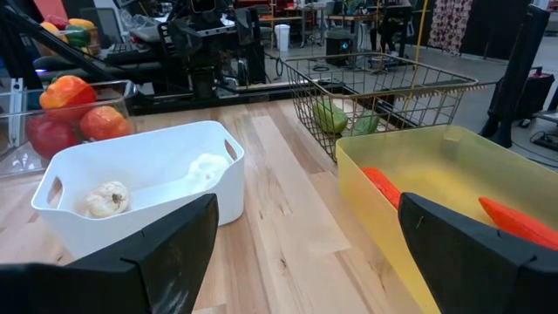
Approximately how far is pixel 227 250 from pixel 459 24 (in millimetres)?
6258

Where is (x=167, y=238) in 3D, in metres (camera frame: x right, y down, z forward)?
(-0.028, 0.020, 0.070)

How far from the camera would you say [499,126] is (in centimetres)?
226.0

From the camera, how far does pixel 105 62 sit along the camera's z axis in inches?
41.58

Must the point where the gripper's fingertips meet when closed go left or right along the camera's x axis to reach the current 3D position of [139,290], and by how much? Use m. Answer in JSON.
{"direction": "left", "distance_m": 0.041}

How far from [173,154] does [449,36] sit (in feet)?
20.40

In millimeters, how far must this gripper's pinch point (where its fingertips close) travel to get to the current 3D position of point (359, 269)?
185

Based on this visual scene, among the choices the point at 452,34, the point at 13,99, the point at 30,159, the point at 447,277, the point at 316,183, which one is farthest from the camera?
the point at 452,34

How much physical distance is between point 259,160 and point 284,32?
160.11 inches

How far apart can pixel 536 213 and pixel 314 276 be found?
0.25m

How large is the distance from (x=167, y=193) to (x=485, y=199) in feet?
1.25

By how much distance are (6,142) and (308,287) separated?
50.3cm

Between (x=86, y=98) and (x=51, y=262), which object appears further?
(x=86, y=98)

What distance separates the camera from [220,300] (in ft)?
0.77

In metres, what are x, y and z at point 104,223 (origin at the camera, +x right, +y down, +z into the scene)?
(-0.155, 0.057, 0.243)

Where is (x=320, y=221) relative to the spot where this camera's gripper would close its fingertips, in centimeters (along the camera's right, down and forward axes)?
(3.3, 5.3, 20.8)

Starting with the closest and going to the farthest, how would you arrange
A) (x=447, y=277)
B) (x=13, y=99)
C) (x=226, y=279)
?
(x=447, y=277)
(x=226, y=279)
(x=13, y=99)

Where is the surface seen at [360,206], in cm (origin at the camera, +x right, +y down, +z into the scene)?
(8.8, 5.3, 31.3)

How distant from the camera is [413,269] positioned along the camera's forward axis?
9.07 inches

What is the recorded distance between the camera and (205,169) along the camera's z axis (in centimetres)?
32.1

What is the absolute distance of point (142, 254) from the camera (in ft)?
0.20

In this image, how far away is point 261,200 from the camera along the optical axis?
35.3 centimetres

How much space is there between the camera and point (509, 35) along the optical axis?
444.8cm

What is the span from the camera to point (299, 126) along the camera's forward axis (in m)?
0.55

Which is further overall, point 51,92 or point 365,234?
point 51,92

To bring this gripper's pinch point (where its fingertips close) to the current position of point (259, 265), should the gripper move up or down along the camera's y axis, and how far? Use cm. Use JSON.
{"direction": "down", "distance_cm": 8.3}

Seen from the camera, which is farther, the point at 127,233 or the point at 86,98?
the point at 86,98
